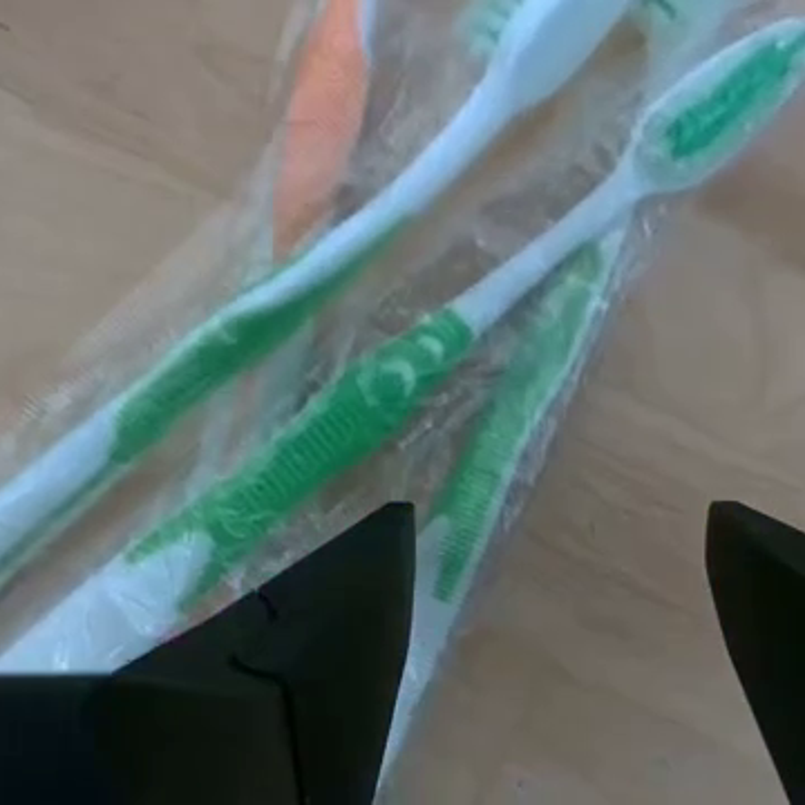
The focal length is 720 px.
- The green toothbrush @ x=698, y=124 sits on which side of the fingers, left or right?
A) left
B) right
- B
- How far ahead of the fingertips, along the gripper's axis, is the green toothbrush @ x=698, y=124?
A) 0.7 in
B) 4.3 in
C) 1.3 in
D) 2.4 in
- C
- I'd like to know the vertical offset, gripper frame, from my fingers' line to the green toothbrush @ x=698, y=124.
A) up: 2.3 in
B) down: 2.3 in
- A
